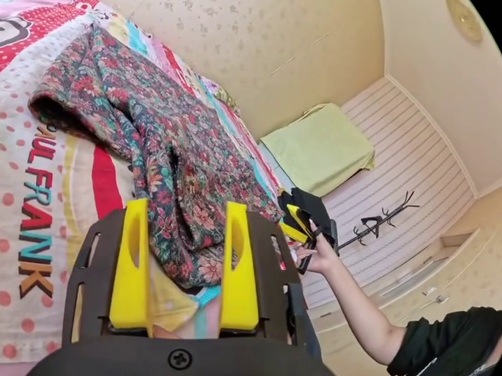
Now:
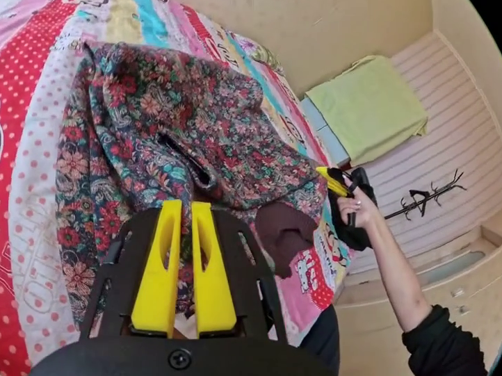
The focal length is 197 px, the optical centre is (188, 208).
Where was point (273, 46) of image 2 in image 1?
[233, 92]
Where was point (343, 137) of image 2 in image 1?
[294, 176]
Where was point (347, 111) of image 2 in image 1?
[298, 153]
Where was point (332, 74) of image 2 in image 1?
[285, 122]
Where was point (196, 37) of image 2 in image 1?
[168, 65]
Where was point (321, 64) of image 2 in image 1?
[276, 111]
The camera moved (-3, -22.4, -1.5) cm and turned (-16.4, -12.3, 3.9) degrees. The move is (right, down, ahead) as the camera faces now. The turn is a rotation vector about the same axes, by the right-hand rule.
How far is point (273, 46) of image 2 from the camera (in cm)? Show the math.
In image 1: (233, 92)
Lens distortion: too large to triangulate
Depth ≈ 105.5 cm
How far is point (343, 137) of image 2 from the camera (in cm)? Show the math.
In image 1: (294, 176)
Lens distortion: too large to triangulate
Depth ≈ 139.3 cm
